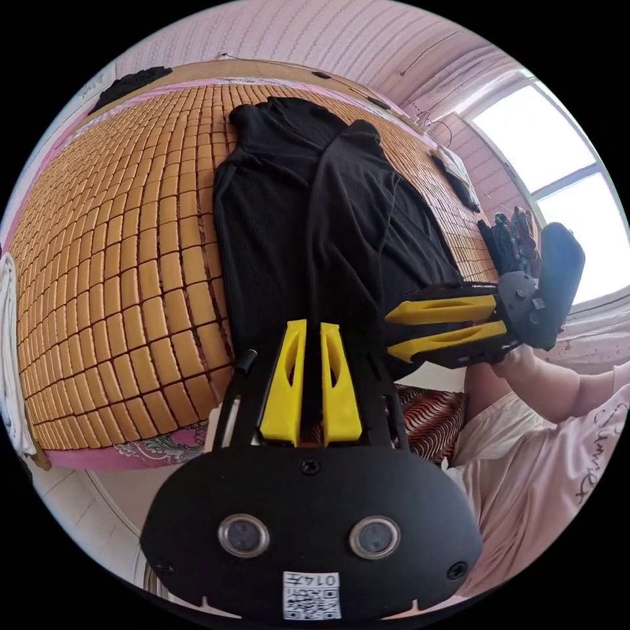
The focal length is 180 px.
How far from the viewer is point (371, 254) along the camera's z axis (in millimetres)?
206

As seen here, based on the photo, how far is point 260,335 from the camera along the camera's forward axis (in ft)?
0.52

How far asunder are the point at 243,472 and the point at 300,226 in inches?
8.20

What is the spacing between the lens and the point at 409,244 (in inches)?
10.14

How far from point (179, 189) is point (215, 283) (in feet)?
0.44

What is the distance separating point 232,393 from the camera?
0.07 metres

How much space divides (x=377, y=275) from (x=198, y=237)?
0.20 meters

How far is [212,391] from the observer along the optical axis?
136mm

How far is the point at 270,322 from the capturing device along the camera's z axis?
16.3cm

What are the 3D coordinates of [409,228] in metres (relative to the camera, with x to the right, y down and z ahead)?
(0.161, -0.159, 0.271)

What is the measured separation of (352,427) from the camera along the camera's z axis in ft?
0.20

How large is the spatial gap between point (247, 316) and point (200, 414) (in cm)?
9.6

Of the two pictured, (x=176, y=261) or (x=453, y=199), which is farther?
(x=453, y=199)

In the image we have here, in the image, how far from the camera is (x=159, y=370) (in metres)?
0.12

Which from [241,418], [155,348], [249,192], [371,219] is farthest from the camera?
[371,219]

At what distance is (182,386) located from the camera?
0.13m

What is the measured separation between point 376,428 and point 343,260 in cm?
16.6

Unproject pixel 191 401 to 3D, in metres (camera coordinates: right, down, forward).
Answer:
(-0.105, 0.068, 0.128)

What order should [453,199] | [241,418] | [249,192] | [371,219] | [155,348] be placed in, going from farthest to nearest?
[453,199], [371,219], [249,192], [155,348], [241,418]

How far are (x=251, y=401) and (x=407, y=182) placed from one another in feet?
1.53

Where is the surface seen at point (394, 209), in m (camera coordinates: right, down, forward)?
(0.133, -0.192, 0.265)

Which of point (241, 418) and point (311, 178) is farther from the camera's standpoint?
point (311, 178)
